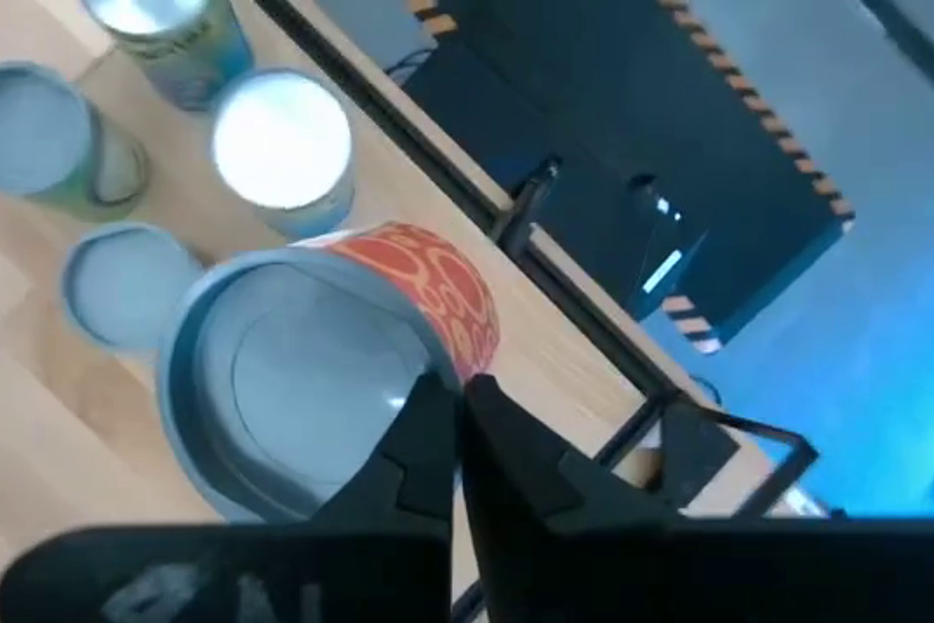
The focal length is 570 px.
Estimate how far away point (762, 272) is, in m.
1.275
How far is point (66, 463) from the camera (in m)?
0.390
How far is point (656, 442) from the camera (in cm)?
39.7
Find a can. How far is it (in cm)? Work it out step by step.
Pixel: (39, 147)
Edge pixels: (24, 197), (76, 91)
Size in pixels = √((76 − 24)² + (197 − 91)²) = 118 px
True size ≈ 5.8 cm
Depth = focal length × true size / size in pixels = 570 × 5.8 / 118 = 28.0 cm
